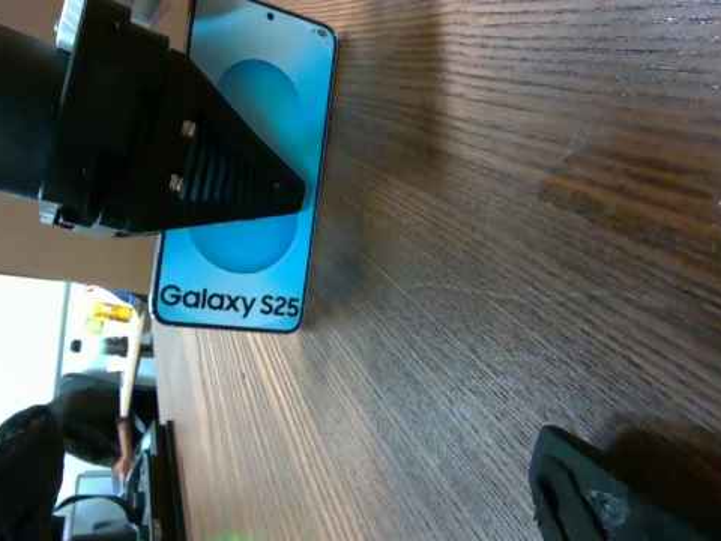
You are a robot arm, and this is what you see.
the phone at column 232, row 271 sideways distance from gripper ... Left by 30 mm
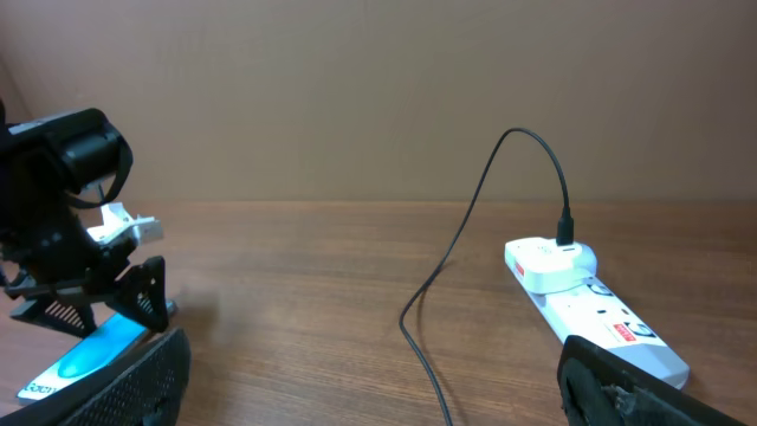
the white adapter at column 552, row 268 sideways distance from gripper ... Right by 158 mm
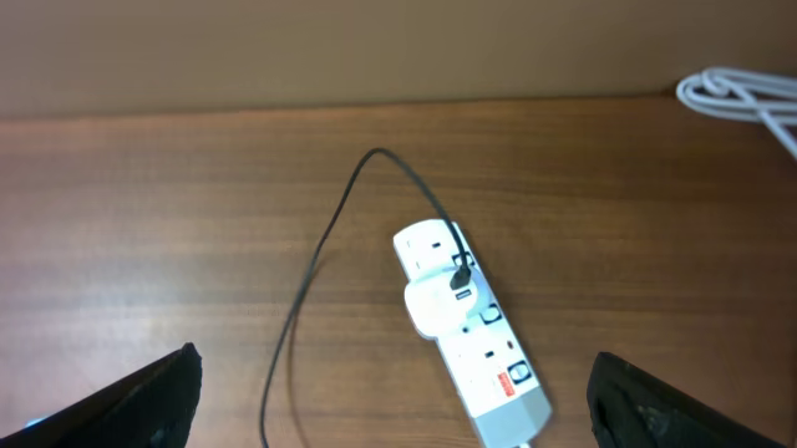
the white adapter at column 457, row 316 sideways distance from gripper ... Right by 50 mm
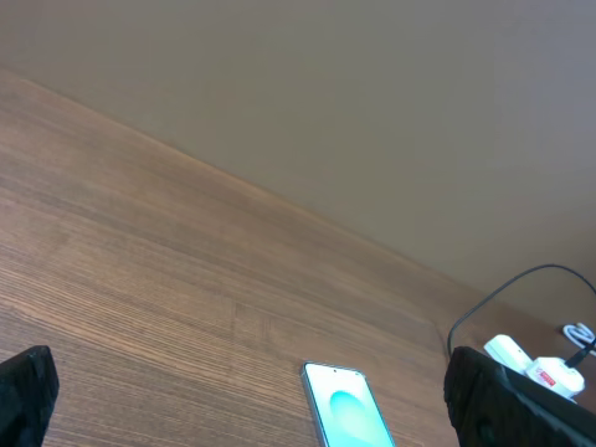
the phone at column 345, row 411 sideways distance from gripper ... Right by 75 mm
